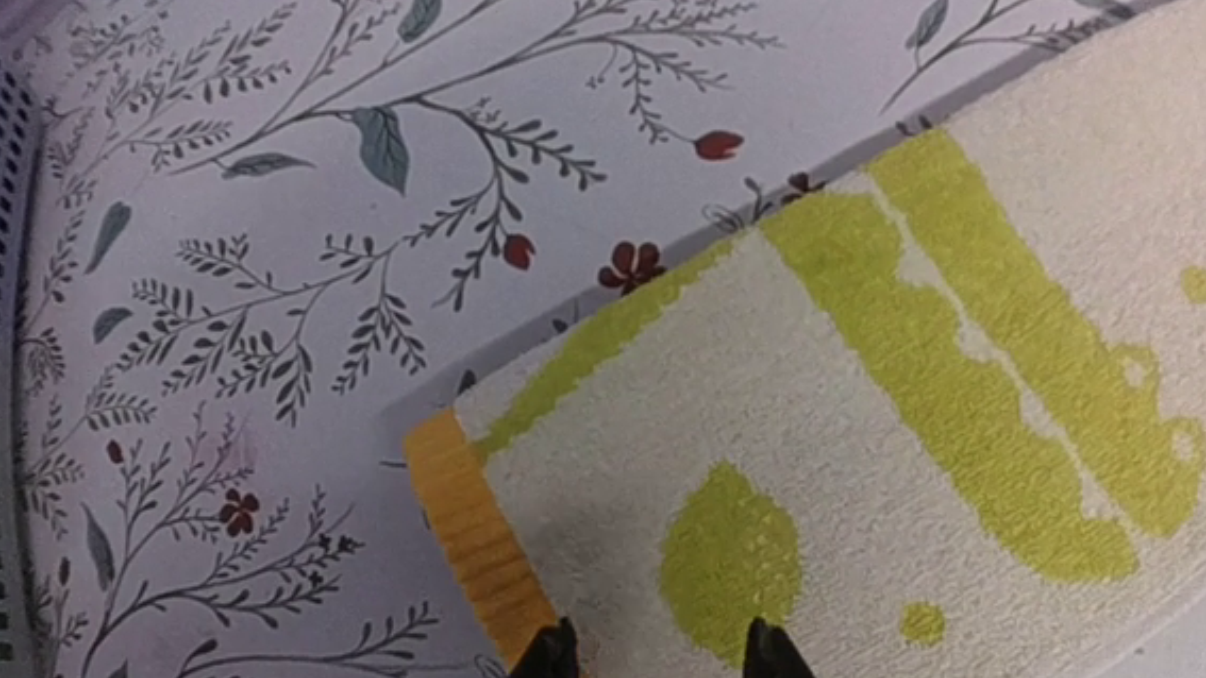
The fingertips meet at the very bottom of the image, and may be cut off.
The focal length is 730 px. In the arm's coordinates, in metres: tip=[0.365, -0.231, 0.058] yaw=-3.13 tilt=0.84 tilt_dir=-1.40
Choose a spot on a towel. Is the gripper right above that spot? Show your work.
Towel: pixel (956, 421)
Spot straight below the gripper: (704, 625)
Offset right in the image ≈ 0.055 m
Offset up in the image ≈ 0.040 m
Image right, in the arm's axes = (cos(yaw), sin(yaw)) = (cos(-3.13), sin(-3.13)) = (-1.000, -0.012)
Image up, in the arm's axes = (-sin(yaw), cos(yaw)) = (0.012, -1.000)
Move = offset right · image right + offset up · image up = 0.055 · (-1.000, -0.012) + 0.040 · (0.012, -1.000) = (-0.055, -0.041) m
Target = tip + move = (0.365, -0.231) + (-0.055, -0.041) = (0.310, -0.272) m
Distance to move = √((-0.055)² + (-0.041)²) = 0.069 m
Lined up (within 0.02 m)? 0.069 ≥ 0.02, so no
